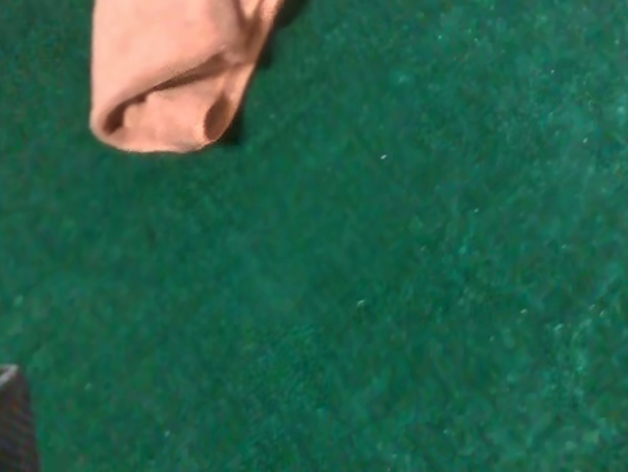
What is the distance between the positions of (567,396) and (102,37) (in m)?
0.314

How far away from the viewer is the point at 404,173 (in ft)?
1.467

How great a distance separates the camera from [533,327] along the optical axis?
42.6cm

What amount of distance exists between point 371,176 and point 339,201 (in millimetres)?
23

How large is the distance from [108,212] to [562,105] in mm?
259

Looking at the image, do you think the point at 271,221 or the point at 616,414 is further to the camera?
the point at 271,221

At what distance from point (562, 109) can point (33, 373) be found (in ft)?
1.072

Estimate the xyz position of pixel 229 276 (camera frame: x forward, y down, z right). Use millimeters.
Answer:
(461, 23, -47)

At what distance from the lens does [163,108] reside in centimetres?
44.9

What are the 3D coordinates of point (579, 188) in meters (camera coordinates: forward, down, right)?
(0.428, -0.025, 0.138)

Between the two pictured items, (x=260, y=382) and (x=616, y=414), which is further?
(x=260, y=382)

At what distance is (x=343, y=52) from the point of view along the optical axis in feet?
1.511

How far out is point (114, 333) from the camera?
0.471 m

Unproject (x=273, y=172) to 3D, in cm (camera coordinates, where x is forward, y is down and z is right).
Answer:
(46.2, -3.6, -2.2)

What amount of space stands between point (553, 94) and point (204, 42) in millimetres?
186

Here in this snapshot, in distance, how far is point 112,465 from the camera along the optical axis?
463 millimetres

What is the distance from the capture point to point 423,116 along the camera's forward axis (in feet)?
1.470

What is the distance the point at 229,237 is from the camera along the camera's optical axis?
0.463 metres

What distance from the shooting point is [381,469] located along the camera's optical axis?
17.09 inches

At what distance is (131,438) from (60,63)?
22.2 cm
